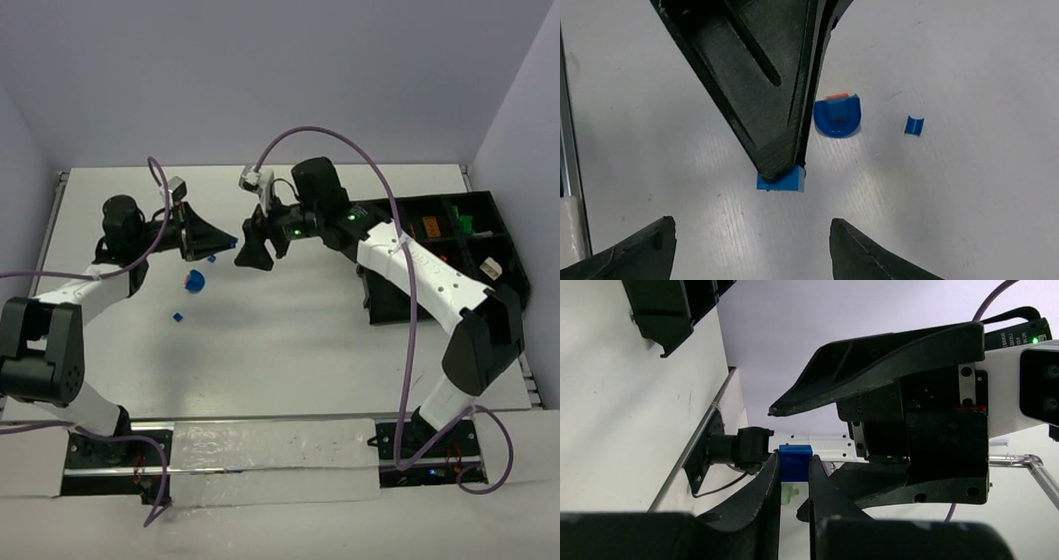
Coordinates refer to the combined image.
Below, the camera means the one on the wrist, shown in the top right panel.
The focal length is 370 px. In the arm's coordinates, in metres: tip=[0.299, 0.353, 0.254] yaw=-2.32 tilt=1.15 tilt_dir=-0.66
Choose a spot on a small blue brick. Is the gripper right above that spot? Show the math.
Small blue brick: at (780, 180)
Where the gripper would land: (808, 258)
Gap right in the picture ≈ 0.014 m, after correcting for the viewing angle (in raw pixels, the point is left of the landing spot)
Gap up in the picture ≈ 0.016 m
Picture right, in the arm's axes = (cos(yaw), sin(yaw)) = (cos(-2.32), sin(-2.32)) = (-0.681, -0.732)
Picture up, in the arm's axes = (-sin(yaw), cos(yaw)) = (0.732, -0.681)
Move = gap right · picture right + gap up · picture up = 0.014 · (-0.681, -0.732) + 0.016 · (0.732, -0.681) = (0.002, -0.021) m
Goal = tip + move = (0.299, 0.353) + (0.002, -0.021) = (0.301, 0.332) m
Distance to move = √(0.002² + (-0.021)²) = 0.021 m
Lined up (within 0.02 m)? 0.021 ≥ 0.02, so no
